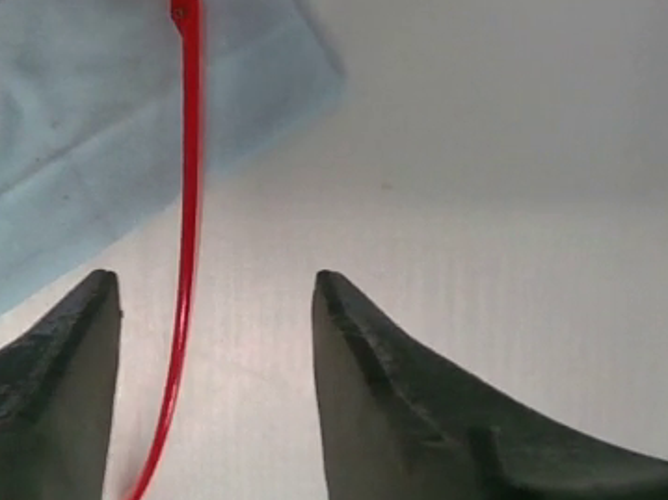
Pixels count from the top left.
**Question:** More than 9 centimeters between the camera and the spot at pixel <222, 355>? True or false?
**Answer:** True.

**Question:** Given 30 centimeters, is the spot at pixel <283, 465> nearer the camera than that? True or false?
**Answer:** True.

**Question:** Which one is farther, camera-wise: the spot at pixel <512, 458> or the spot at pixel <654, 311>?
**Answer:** The spot at pixel <654, 311>.

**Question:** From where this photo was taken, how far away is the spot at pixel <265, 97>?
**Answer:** 19 centimeters.

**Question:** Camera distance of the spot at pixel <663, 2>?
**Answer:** 19 centimeters.

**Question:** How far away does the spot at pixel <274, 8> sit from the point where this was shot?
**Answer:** 18 centimeters.

